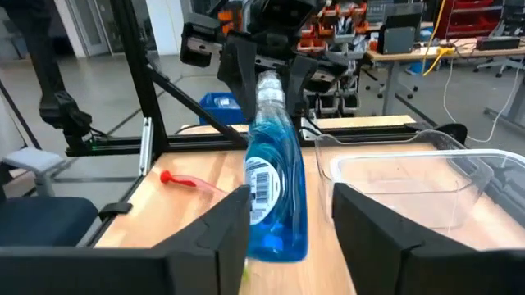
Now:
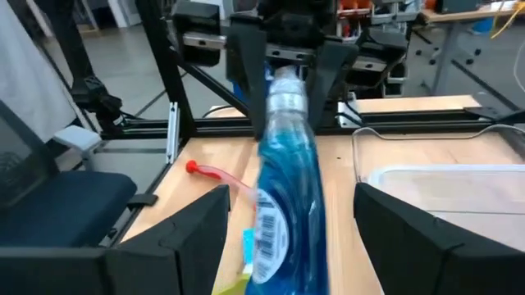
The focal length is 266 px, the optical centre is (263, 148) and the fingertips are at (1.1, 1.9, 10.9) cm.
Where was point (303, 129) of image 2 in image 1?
[284, 113]
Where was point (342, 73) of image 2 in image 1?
[306, 80]
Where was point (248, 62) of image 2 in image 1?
[242, 64]
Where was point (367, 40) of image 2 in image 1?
[323, 59]
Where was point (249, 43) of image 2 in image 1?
[243, 50]
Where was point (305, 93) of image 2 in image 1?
[283, 91]
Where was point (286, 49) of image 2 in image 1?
[266, 59]
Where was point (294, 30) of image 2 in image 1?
[274, 45]
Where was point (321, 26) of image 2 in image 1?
[291, 45]
